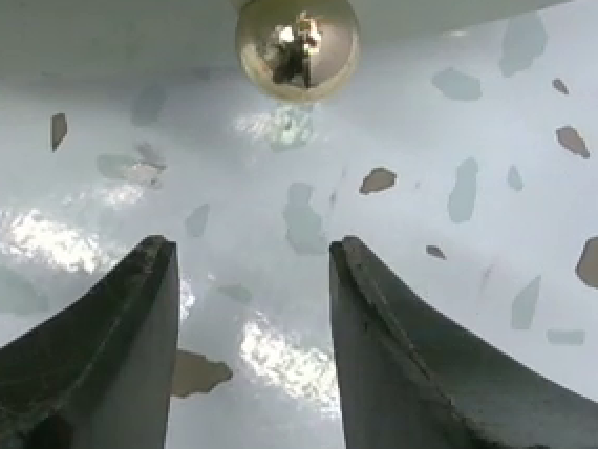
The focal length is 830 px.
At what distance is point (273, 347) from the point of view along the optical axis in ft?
0.662

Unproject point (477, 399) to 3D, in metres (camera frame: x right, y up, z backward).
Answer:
(0.017, -0.016, -0.080)

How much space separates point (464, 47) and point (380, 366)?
15.0 centimetres

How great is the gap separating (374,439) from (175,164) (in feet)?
0.381

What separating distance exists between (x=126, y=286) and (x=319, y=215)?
96 millimetres

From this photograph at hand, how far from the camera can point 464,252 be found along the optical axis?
0.217 metres

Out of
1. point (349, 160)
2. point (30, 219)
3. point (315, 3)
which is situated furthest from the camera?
point (349, 160)

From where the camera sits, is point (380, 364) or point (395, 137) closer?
point (380, 364)

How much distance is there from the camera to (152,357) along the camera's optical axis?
0.385 feet

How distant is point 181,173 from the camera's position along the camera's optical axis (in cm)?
20.1

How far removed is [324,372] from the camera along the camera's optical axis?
204mm

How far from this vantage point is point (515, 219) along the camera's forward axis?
0.222 meters

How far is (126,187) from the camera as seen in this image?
0.197 metres

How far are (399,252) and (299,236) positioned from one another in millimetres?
27

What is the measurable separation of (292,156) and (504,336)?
72mm

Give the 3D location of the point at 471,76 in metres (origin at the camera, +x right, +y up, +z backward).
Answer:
(0.046, 0.040, -0.223)

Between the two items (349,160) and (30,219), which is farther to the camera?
(349,160)

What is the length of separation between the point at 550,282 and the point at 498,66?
0.060 meters

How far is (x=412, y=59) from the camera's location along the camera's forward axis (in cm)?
22.0

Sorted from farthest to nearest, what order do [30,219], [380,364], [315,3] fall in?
[30,219]
[315,3]
[380,364]

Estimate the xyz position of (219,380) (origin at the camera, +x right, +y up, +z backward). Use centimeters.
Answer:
(-1.9, -3.7, -19.8)

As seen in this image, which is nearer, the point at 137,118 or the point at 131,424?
the point at 131,424

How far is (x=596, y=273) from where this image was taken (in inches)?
8.90
